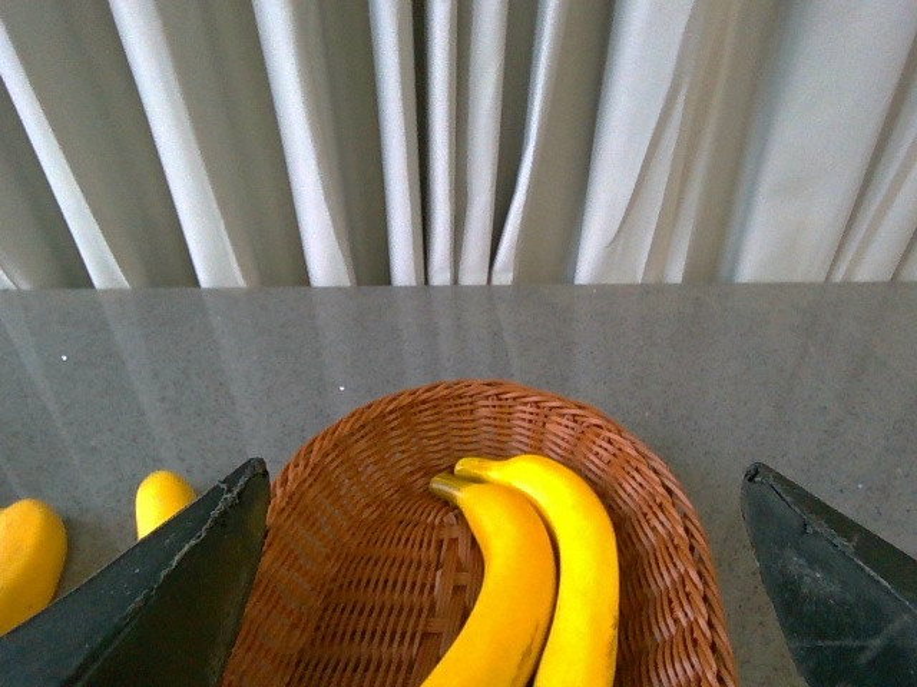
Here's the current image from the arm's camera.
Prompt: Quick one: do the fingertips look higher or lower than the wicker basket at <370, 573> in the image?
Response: Higher

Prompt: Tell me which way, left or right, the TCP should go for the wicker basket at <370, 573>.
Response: Left

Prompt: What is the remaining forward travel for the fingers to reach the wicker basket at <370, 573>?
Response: About 149 mm

